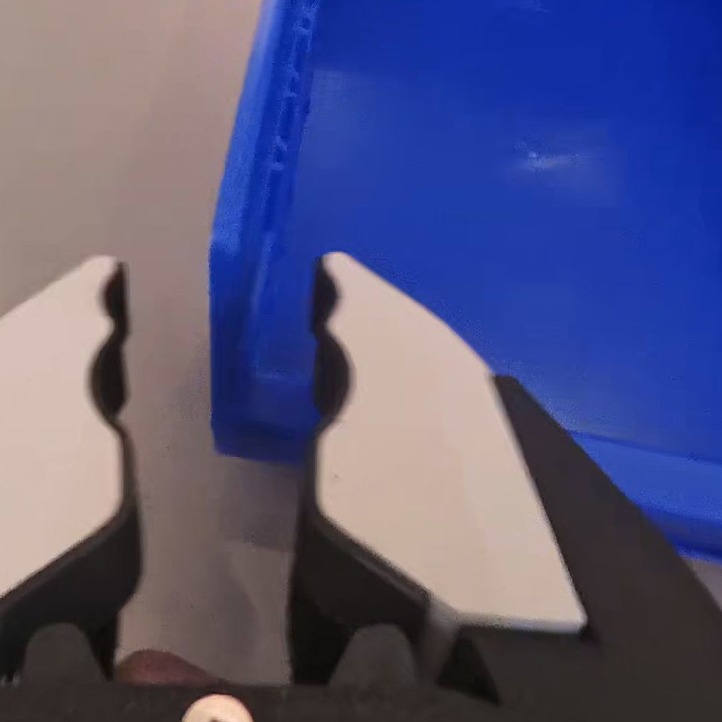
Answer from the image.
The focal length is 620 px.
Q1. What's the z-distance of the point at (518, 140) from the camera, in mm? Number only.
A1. 264

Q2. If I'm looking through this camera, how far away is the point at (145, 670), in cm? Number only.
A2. 15.8

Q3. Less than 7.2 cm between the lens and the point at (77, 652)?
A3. yes

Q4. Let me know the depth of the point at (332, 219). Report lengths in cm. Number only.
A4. 22.7

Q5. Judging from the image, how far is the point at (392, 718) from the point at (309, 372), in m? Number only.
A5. 0.150

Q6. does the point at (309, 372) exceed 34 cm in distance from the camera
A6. no

